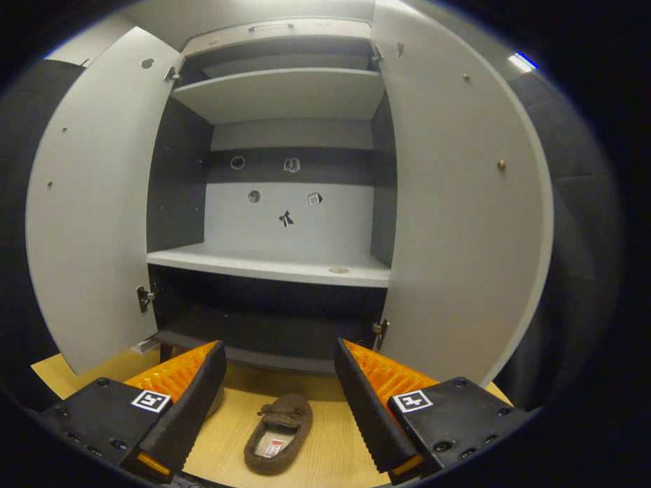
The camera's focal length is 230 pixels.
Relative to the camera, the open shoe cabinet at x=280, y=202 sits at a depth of 63.4cm.
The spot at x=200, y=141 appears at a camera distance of 52.5cm.
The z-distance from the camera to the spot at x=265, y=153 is 61.3cm.
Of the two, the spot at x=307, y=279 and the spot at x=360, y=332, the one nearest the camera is the spot at x=307, y=279.
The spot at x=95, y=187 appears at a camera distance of 19.9cm.
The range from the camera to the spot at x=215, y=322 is 45.9cm.
